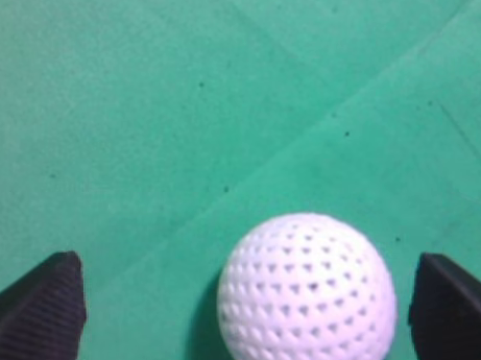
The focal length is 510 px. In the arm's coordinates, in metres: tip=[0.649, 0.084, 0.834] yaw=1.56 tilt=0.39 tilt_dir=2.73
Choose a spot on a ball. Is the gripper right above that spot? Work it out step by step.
Ball: at (307, 307)
Going straight down, the gripper lands at: (251, 292)
Offset right in the image ≈ 0.007 m
Offset up in the image ≈ 0.003 m
Image right, in the arm's axes = (cos(yaw), sin(yaw)) = (cos(1.56), sin(1.56)) = (0.011, 1.000)
Image up, in the arm's axes = (-sin(yaw), cos(yaw)) = (-1.000, 0.011)
Move = offset right * image right + offset up * image up = 0.007 * (0.011, 1.000) + 0.003 * (-1.000, 0.011) = (-0.003, 0.007) m
Goal = tip + move = (0.649, 0.084) + (-0.003, 0.007) = (0.646, 0.091) m
Distance to move = sqrt((-0.003)^2 + 0.007^2) = 0.008 m
Lined up (within 0.02 m)? 0.008 < 0.02, so yes
